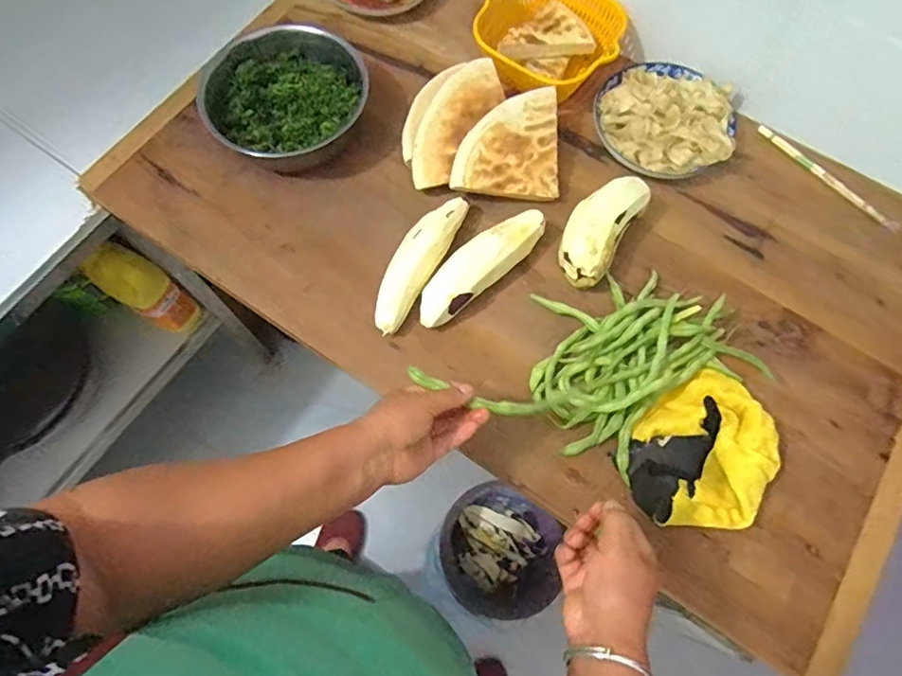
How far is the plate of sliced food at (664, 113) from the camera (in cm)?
71.0
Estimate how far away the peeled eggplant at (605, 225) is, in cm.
64.9
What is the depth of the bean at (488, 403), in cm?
50.2
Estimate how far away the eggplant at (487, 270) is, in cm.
63.9
